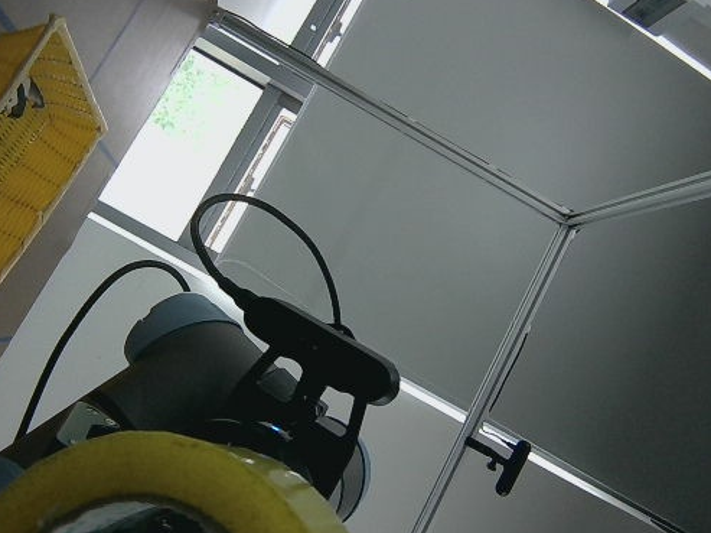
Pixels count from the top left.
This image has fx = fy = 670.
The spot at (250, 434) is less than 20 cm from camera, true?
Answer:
No.
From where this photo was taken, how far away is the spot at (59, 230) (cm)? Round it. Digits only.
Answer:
109
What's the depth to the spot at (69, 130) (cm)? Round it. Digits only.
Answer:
82
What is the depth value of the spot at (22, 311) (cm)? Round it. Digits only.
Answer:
110
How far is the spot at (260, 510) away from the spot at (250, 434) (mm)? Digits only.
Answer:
170
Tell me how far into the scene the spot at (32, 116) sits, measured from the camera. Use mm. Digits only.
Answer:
760
